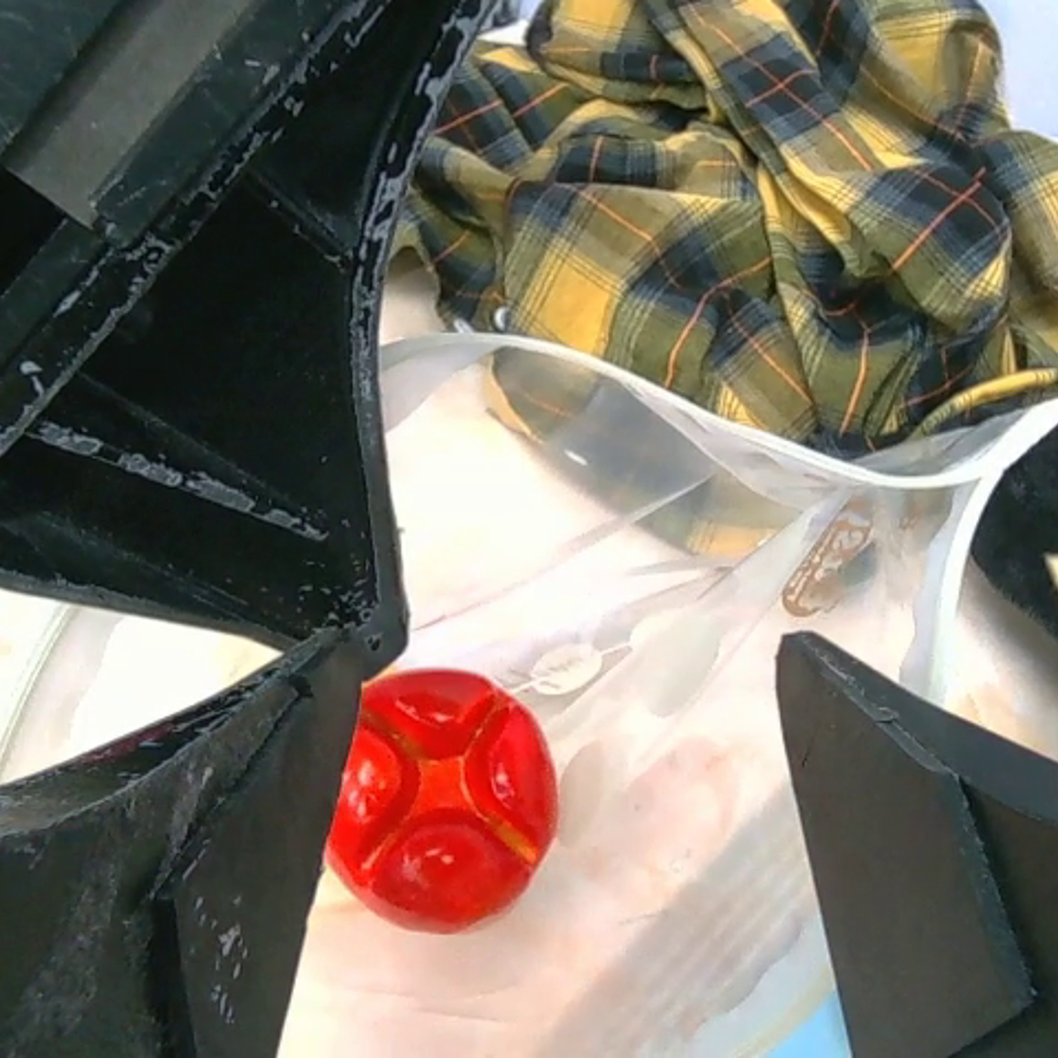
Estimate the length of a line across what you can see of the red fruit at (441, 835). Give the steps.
Real span ≈ 5.9 cm
Endpoints: (420, 928), (479, 675)
Span in pixels = sqrt((479 - 420)^2 + (928 - 675)^2) = 260 px
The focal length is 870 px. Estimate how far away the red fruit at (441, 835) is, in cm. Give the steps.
Depth = focal length * real span / span in pixels = 870 * 5.9 / 260 = 19.7 cm
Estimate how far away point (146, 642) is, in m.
0.342
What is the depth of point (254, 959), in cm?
10.2
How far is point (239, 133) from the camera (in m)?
0.082
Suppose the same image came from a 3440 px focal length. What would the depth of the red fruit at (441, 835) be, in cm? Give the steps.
Depth = focal length * real span / span in pixels = 3440 * 5.9 / 260 = 78.1 cm
